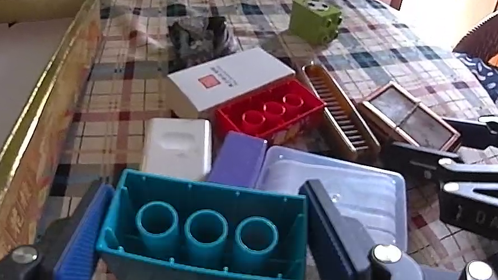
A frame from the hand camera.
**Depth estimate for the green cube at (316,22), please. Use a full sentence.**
The camera is separated from the green cube at (316,22) by 296 millimeters.

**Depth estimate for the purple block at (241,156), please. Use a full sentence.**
The camera is separated from the purple block at (241,156) by 153 millimeters.

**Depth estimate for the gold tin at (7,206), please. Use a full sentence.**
The camera is separated from the gold tin at (7,206) by 117 millimeters.

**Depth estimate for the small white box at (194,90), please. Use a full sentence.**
The camera is separated from the small white box at (194,90) by 209 millimeters.

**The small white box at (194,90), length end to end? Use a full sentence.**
A ruler laid along the small white box at (194,90) would read about 85 millimeters.

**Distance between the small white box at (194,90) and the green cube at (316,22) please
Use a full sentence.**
The green cube at (316,22) lies at a distance from the small white box at (194,90) of about 153 millimeters.

